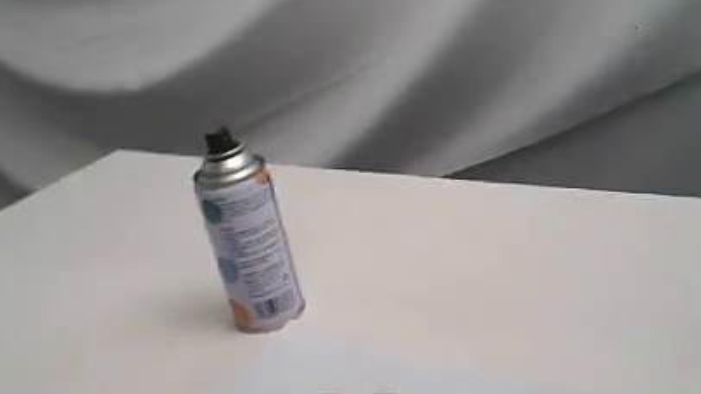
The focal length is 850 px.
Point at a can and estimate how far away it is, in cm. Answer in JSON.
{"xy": [232, 182], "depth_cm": 63.2}
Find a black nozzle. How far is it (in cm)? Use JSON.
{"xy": [220, 142], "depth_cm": 64.0}
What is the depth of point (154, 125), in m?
1.440
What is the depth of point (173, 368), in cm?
66.4
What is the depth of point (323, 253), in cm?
78.2
